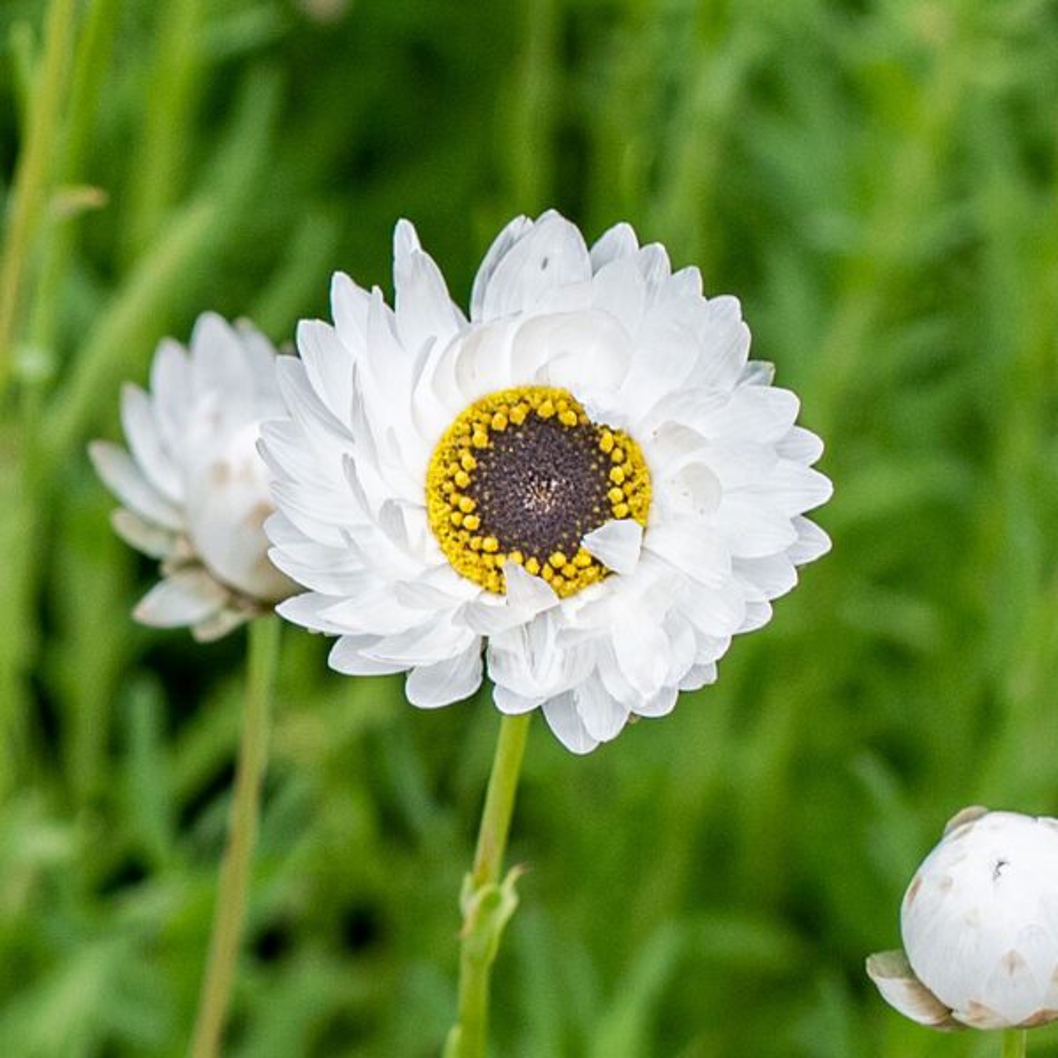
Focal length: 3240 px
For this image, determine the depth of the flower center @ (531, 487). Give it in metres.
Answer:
0.240 metres
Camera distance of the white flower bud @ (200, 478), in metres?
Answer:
0.261 metres
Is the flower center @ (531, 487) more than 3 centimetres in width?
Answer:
no
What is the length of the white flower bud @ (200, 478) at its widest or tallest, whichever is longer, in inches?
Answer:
1.0 inches
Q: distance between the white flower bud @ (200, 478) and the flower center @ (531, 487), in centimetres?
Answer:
3.4 centimetres
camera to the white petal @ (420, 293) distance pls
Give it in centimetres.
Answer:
23.8 centimetres
